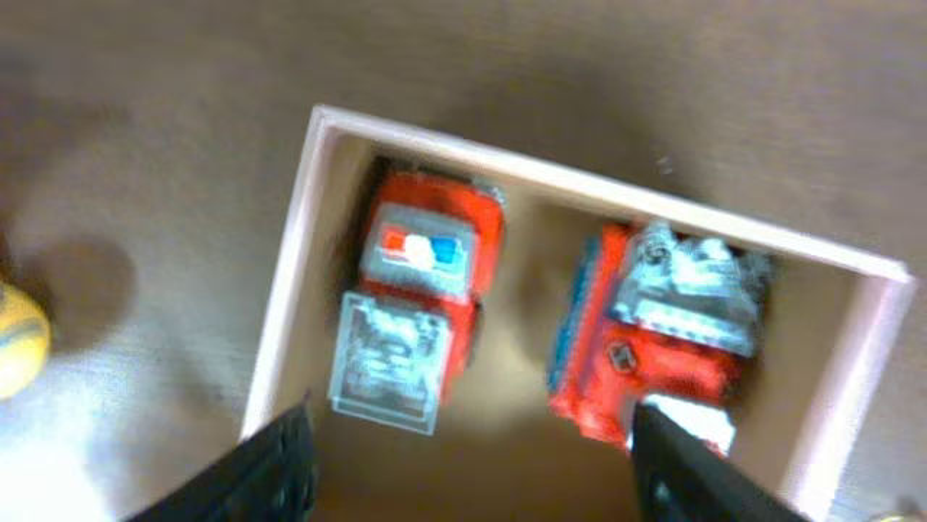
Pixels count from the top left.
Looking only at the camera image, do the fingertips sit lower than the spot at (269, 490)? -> no
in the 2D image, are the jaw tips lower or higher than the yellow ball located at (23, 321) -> lower
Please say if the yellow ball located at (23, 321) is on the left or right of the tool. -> left
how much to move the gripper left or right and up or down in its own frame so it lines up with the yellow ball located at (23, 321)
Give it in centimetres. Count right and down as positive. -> [-21.9, 5.4]
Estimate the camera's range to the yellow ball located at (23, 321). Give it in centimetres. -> 23.4
